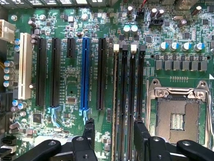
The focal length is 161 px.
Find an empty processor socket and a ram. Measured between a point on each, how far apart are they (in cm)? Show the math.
Empty processor socket: pixel (177, 116), depth ≈ 19.6 cm
Ram: pixel (114, 102), depth ≈ 20.4 cm
Offset in the image plane ≈ 7.8 cm
Depth offset = 20.4 - 19.6 = 0.8 cm
Total distance = √(offset in the image plane² + depth offset²) = √(7.8² + 0.8²) = 7.8 cm
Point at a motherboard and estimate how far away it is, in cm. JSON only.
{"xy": [69, 82], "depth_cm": 21.4}
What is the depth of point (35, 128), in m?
0.220
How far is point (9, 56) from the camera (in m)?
0.223
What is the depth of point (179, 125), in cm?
19.5
